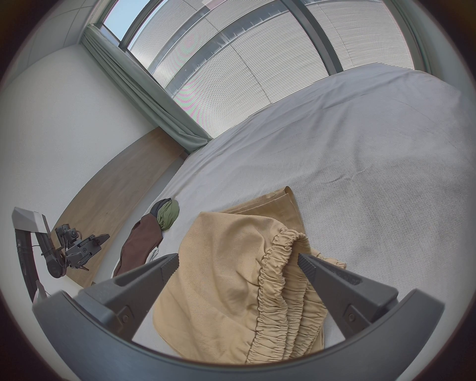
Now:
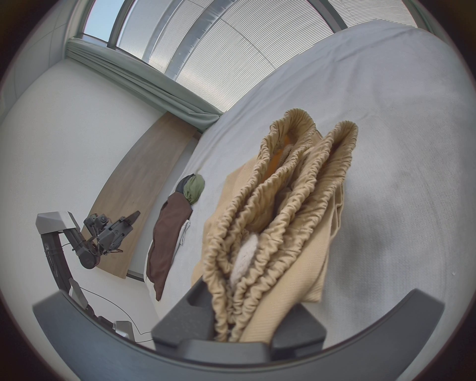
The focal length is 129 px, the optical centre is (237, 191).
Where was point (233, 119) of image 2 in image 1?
[219, 149]
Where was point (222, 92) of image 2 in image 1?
[215, 118]
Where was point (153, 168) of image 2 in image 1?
[133, 182]
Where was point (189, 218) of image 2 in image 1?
[158, 245]
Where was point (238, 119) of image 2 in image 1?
[222, 151]
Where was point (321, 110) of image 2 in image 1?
[298, 163]
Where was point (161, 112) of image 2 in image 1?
[153, 126]
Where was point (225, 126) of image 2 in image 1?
[210, 154]
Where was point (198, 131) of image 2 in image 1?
[186, 152]
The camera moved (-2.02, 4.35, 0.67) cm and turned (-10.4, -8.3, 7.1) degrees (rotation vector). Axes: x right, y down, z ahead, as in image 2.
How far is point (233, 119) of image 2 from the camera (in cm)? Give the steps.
Match in image 1: (219, 149)
Lens distortion: too large to triangulate
Estimated depth ≈ 65.0 cm
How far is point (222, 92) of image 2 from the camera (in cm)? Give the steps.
Match in image 1: (215, 118)
Lens distortion: too large to triangulate
Estimated depth ≈ 101.4 cm
